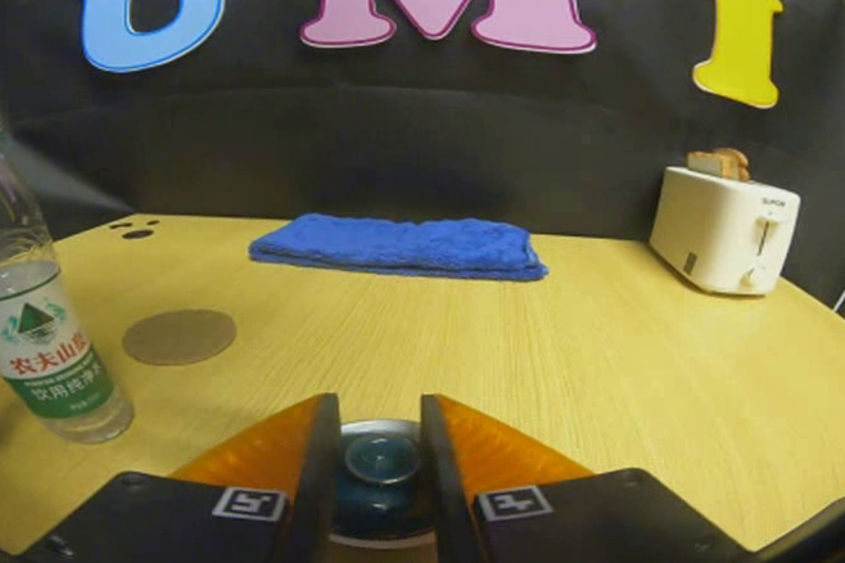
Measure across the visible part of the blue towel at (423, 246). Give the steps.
Physical size ~ 38.2 cm
Endpoints: (257, 240), (533, 251)
Apparent size = sqrt((533 - 257)**2 + (251 - 240)**2) = 276 px
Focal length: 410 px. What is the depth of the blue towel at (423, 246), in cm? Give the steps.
Depth = focal length * physical size / apparent size = 410 * 38.2 / 276 = 56.7 cm
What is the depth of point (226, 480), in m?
0.08
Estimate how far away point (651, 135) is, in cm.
51.4
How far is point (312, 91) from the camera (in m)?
0.59
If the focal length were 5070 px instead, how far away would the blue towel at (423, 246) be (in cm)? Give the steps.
Depth = focal length * physical size / apparent size = 5070 * 38.2 / 276 = 701.7 cm
